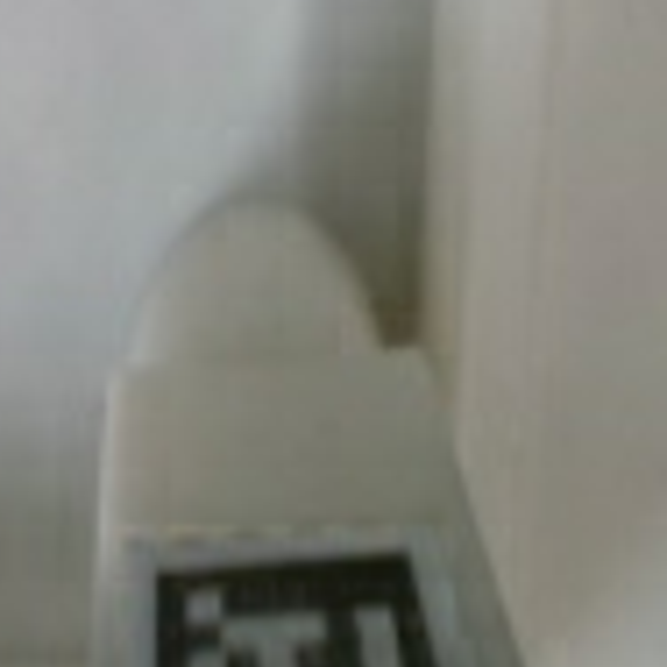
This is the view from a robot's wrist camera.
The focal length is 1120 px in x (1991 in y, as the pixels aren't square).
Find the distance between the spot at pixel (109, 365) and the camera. Roughly 13 centimeters
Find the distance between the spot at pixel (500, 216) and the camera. Roughly 11 centimeters
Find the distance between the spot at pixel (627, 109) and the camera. Roughly 11 centimeters
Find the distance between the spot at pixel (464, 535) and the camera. Roughly 9 centimeters
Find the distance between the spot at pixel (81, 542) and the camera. Roughly 14 centimeters
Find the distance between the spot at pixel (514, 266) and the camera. Roughly 11 centimeters
